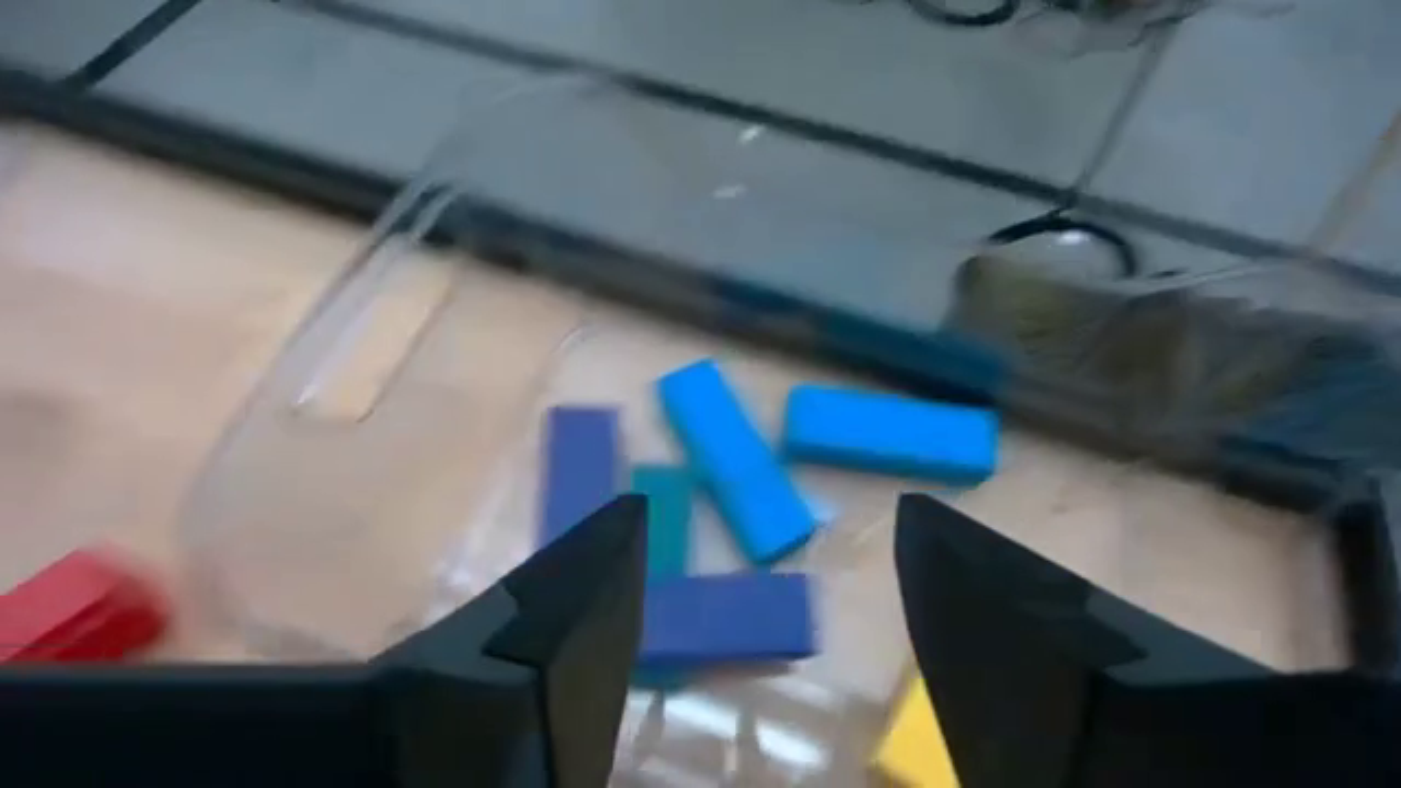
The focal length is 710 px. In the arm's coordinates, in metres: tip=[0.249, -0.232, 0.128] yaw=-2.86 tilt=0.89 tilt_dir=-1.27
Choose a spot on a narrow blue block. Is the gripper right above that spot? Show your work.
Narrow blue block: at (760, 504)
Going straight down, the gripper lands at: (747, 661)
Offset right in the image ~ 0.006 m
Offset up in the image ~ 0.050 m
Image right, in the arm's axes = (cos(yaw), sin(yaw)) = (cos(-2.86), sin(-2.86)) = (-0.961, -0.278)
Image up, in the arm's axes = (-sin(yaw), cos(yaw)) = (0.278, -0.961)
Move = offset right * image right + offset up * image up = 0.006 * (-0.961, -0.278) + 0.050 * (0.278, -0.961) = (0.008, -0.050) m
Goal = tip + move = (0.249, -0.232) + (0.008, -0.050) = (0.257, -0.282) m
Length of the move = sqrt(0.008**2 + (-0.050)**2) = 0.051 m
Lined up (within 0.02 m)? 0.051 >= 0.02, so no
